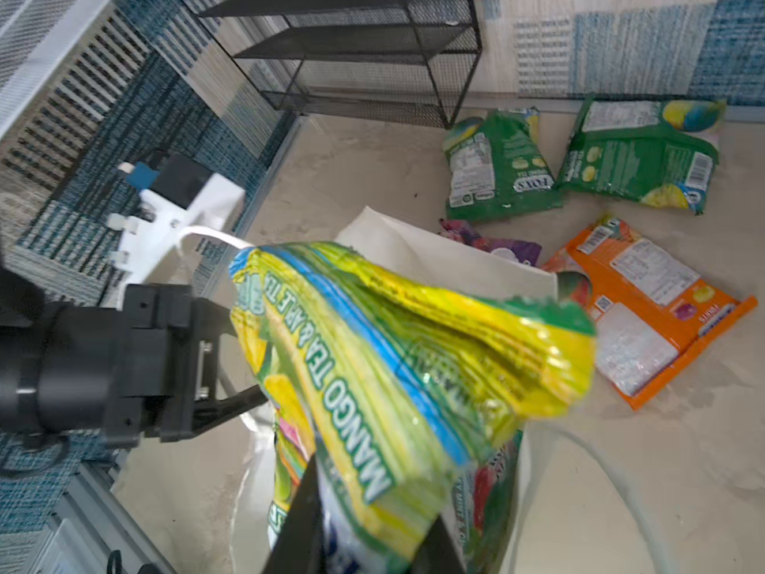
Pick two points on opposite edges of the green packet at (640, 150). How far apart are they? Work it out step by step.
Real size ~ 11.4 cm
Opposite edges: (633, 200), (649, 101)
Apparent size = sqrt((649 - 633)**2 + (200 - 101)**2) = 100 px
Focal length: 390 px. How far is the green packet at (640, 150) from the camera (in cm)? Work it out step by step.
Distance = focal length * real size / apparent size = 390 * 11.4 / 100 = 44.5 cm
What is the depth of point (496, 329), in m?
0.070
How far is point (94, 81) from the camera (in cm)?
53.6
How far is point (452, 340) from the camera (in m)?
0.075
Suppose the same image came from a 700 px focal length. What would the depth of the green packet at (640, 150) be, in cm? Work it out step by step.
Distance = focal length * real size / apparent size = 700 * 11.4 / 100 = 79.8 cm
